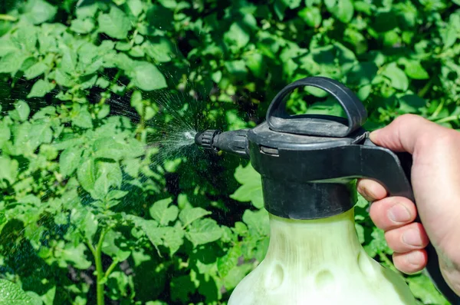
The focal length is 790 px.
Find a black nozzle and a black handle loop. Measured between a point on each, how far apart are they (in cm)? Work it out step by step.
Black nozzle: pixel (224, 141), depth ≈ 68.4 cm
Black handle loop: pixel (317, 120), depth ≈ 63.3 cm
Offset in the image plane ≈ 7.7 cm
Depth offset = 68.4 − 63.3 = 5.1 cm
Straight-line distance = √(offset in the image plane² + depth offset²) = √(7.7² + 5.1²) = 9.2 cm
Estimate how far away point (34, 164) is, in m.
0.99
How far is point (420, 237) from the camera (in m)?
0.67
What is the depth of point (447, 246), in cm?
63.0
